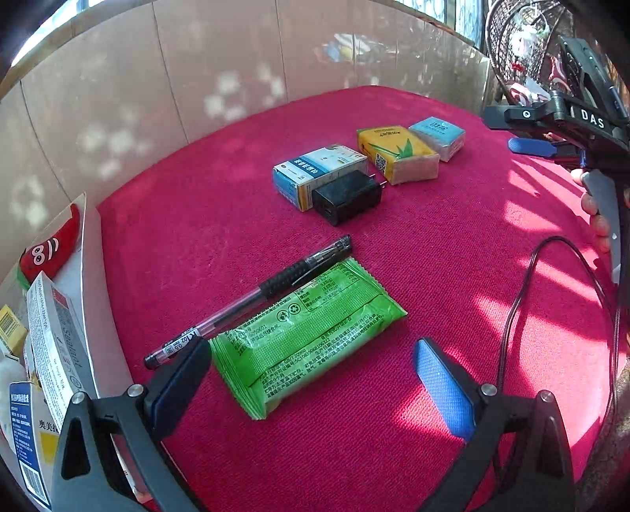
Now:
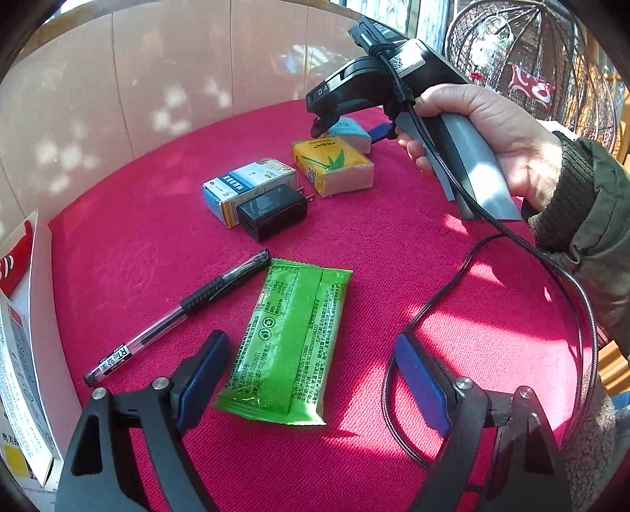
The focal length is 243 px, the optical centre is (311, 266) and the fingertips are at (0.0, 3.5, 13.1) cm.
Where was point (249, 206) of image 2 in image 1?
[325, 190]
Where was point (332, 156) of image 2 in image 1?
[401, 145]
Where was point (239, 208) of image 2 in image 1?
[315, 192]
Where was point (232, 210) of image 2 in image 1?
[307, 193]
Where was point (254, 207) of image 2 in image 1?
[330, 191]
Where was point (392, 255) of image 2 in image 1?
[461, 244]
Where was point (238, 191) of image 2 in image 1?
[313, 175]
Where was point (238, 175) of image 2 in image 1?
[309, 159]
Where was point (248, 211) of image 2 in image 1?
[325, 195]
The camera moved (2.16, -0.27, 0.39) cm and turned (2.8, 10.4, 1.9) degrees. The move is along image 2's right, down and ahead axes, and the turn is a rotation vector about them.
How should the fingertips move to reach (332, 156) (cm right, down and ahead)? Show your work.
Match in image 1: (401, 145)
Lens distortion: too large to triangulate
Depth by eye ≈ 19.6 cm
Right of the camera ≈ 1.8 cm
Down from the camera ≈ -9.5 cm
From the fingertips = (right, down, depth) - fingertips = (1.8, -9.5, 19.6) - (0.0, 3.5, 13.1) = (1.8, -13.0, 6.5) cm
Between the fingers? no
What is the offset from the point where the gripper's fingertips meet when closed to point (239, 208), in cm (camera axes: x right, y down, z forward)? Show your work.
Match in image 1: (315, 192)
Lens distortion: too large to triangulate
Depth by eye ≈ 16.2 cm
Right of the camera ≈ -5.1 cm
Down from the camera ≈ -4.0 cm
From the fingertips = (right, down, depth) - fingertips = (-5.1, -4.0, 16.2) - (0.0, 3.5, 13.1) = (-5.1, -7.5, 3.1) cm
Between the fingers? no
